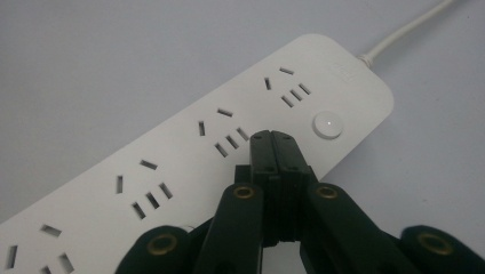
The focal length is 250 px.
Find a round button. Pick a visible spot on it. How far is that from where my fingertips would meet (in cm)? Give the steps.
Where the fingertips would meet: pixel (261, 151), depth ≈ 11.2 cm
Round button: pixel (327, 123), depth ≈ 12.1 cm
Ahead = object depth - fingertip depth = 12.1 - 11.2 = 0.9 cm
Right of the fingertips ≈ 3.3 cm
Down from the fingertips ≈ -1.3 cm
Straight-line distance = √(ahead² + right² + down²) = √(0.9² + 3.3² + (-1.3)²) = 3.7 cm
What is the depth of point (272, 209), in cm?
7.4
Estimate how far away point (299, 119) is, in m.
0.12
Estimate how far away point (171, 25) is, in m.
0.19
